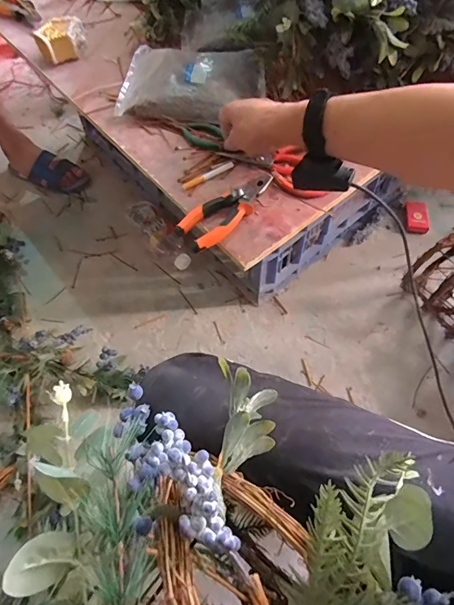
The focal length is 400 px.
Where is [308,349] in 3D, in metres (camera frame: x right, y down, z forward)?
(0.191, 0.110, 0.941)

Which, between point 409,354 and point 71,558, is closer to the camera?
point 71,558

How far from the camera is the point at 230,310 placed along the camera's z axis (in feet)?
3.251

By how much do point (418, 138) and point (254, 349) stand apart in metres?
0.656

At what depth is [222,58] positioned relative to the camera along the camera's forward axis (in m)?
0.658

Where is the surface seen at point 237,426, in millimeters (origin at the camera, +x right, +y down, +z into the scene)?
(8, 97, 312)

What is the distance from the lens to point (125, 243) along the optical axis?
1.068 metres

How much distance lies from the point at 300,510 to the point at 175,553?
0.501ft

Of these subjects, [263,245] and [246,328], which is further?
[246,328]

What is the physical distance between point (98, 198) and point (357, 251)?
0.737m

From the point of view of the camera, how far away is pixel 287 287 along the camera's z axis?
3.389ft

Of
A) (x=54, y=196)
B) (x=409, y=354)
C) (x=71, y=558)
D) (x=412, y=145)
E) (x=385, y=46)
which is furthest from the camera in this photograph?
(x=54, y=196)

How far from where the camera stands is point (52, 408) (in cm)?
85.7

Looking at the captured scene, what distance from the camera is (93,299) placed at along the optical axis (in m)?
1.002

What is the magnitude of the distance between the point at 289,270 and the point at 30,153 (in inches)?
31.13

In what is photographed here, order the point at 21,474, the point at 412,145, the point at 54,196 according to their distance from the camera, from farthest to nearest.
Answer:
the point at 54,196 → the point at 21,474 → the point at 412,145

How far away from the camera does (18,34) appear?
769 mm

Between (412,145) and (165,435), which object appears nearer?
(165,435)

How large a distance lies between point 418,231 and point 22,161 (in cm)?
111.6

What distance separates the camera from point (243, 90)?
658 mm

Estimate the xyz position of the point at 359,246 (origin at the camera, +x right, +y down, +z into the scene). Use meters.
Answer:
(0.349, -0.148, 1.055)

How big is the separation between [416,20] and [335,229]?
539 millimetres

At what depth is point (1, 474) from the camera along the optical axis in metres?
0.796
